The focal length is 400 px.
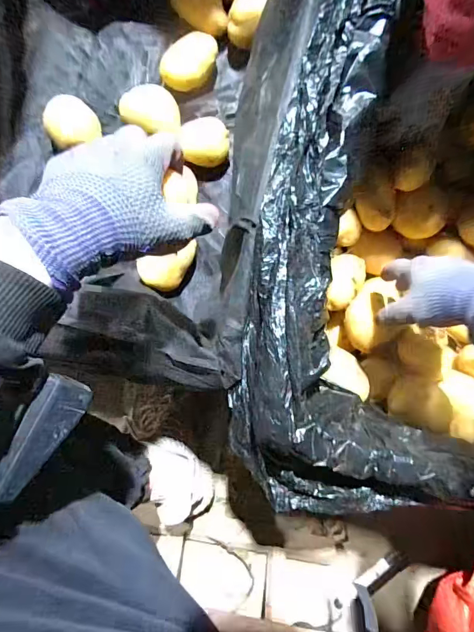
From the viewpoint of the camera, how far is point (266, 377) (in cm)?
31.6

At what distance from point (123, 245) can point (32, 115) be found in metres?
0.438

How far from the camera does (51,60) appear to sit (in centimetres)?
53.4

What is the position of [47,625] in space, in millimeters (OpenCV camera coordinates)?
(-119, 194, 254)

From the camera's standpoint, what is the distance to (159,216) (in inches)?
9.82

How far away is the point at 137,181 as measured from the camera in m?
0.240

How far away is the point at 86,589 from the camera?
0.892 ft

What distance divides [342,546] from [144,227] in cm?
58.6

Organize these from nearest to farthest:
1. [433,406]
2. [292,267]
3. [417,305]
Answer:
[292,267], [417,305], [433,406]

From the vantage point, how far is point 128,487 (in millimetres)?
394

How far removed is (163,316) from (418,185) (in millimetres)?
350

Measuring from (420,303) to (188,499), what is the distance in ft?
1.177

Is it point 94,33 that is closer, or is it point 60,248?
point 60,248

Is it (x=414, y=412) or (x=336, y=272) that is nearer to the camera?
(x=414, y=412)

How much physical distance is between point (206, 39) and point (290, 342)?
18.02 inches

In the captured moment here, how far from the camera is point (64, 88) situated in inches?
21.73

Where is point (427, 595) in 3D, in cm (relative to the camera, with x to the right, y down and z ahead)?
(28.2, 41.3, 59.7)

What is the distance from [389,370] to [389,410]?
48mm

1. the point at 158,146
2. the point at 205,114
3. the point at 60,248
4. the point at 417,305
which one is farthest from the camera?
the point at 205,114

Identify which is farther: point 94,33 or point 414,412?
point 94,33

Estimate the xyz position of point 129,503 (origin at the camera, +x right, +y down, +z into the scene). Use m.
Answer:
(-0.105, 0.183, 0.393)

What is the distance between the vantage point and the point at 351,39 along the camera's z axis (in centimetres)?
32.0

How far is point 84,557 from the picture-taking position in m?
0.277
